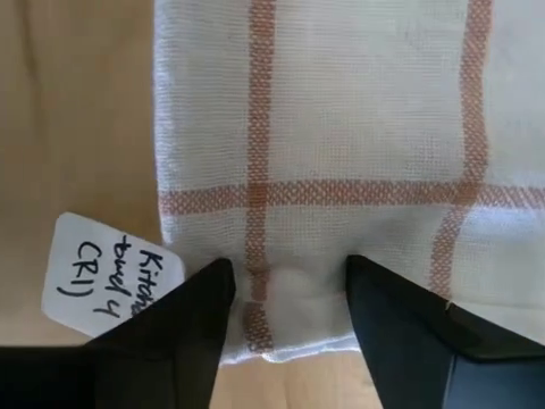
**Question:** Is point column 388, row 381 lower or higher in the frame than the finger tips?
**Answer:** lower

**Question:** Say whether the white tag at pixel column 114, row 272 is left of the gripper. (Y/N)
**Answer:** Y

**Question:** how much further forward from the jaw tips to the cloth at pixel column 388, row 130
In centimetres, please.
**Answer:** 0.6 cm

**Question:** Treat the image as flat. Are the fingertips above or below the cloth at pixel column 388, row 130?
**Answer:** below

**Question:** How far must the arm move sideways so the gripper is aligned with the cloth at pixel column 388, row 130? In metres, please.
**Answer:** right: 0.025 m

